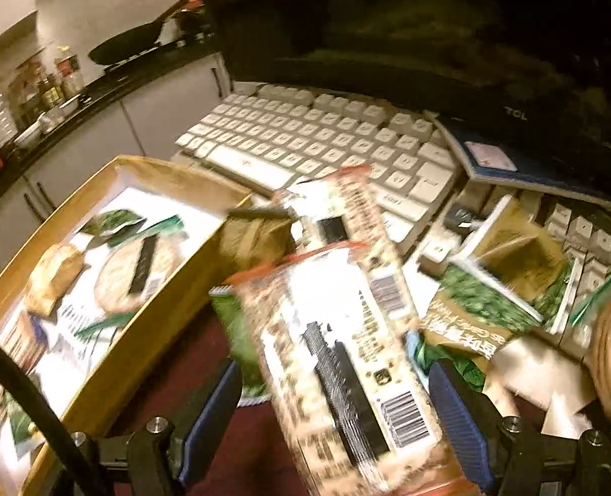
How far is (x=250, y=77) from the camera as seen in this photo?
320 mm

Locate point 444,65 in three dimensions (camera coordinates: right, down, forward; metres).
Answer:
(0.092, -0.132, 0.175)

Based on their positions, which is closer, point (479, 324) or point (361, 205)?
point (479, 324)

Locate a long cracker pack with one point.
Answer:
(339, 366)

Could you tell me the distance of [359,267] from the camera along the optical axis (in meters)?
0.14

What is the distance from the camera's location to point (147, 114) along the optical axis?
0.84 meters

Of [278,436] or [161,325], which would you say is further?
[161,325]

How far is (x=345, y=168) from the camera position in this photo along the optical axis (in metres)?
0.19

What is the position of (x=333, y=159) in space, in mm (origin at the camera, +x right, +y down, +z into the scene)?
(19, -63, 215)

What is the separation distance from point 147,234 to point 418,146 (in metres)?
0.22

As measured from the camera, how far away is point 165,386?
0.516 feet

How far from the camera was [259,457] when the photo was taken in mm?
125

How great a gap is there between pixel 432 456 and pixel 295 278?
93mm

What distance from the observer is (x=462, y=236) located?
162mm

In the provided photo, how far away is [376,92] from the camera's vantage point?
232mm

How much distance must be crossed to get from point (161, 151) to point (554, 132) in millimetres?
1059

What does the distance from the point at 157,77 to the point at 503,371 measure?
1086mm
